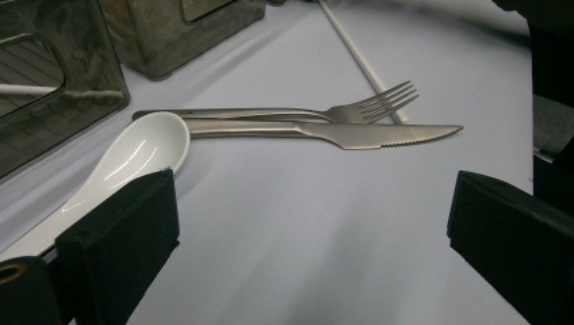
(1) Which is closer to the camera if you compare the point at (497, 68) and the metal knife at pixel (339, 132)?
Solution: the metal knife at pixel (339, 132)
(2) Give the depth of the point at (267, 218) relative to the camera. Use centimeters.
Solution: 15.9 centimeters
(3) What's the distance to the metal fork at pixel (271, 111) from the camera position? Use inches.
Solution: 8.2 inches
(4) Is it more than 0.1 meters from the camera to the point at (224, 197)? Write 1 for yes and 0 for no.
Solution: 1
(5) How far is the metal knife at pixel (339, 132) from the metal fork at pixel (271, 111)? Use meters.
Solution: 0.050 meters
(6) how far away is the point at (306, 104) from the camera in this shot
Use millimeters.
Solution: 222 millimeters
